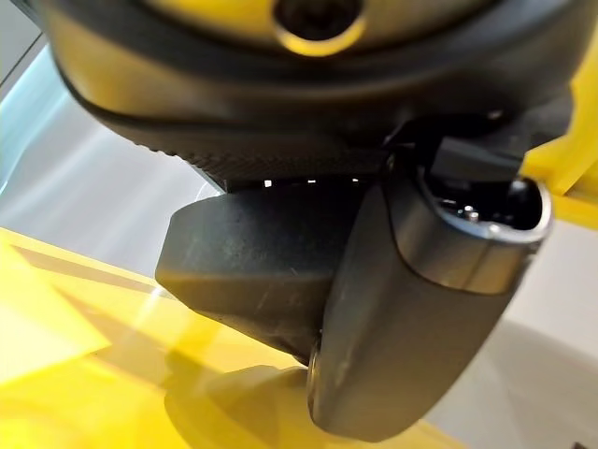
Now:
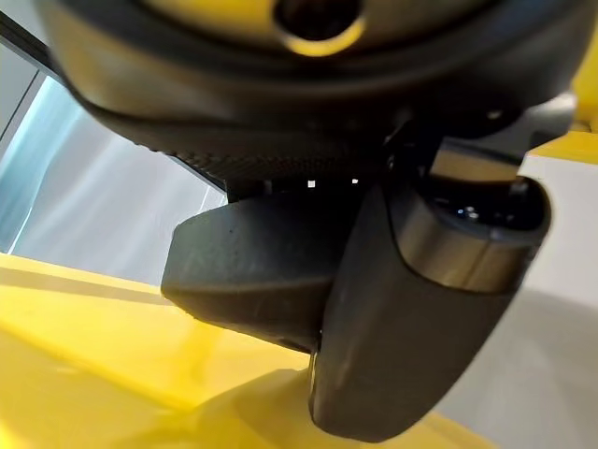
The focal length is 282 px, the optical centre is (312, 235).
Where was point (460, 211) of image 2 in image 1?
on the gripper
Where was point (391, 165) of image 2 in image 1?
on the gripper
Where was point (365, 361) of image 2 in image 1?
on the gripper
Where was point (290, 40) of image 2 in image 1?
on the gripper
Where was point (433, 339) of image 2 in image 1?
on the gripper
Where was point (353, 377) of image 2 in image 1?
on the gripper
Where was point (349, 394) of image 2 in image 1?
on the gripper
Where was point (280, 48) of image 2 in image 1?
on the gripper
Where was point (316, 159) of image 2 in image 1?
on the gripper
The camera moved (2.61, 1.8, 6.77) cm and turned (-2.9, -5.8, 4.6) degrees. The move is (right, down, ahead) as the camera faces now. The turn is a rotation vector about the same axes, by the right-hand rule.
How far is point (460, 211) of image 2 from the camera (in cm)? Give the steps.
In image 1: it moves with the camera, so can't triangulate
Depth by eye ≈ 5.2 cm
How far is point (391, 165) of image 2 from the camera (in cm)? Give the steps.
In image 1: it moves with the camera, so can't triangulate
Depth by eye ≈ 5.9 cm
